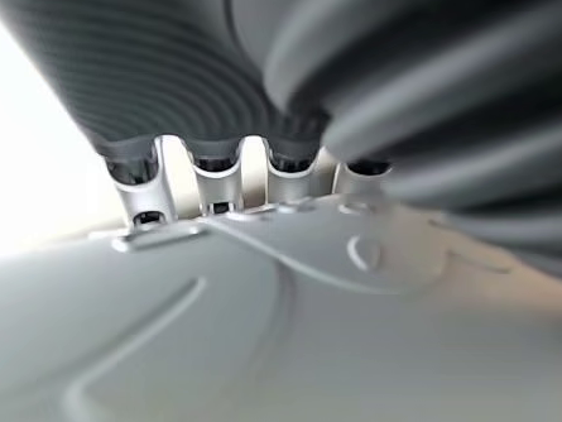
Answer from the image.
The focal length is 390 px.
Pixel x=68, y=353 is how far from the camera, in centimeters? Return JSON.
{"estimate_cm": 6.4}
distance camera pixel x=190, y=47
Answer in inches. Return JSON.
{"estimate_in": 2.6}
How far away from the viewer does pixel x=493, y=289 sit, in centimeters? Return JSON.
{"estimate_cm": 8.2}
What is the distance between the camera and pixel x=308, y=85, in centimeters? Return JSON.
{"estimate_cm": 6.6}
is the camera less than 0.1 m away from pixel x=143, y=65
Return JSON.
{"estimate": true}
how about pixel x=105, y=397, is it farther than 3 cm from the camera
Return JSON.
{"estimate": true}
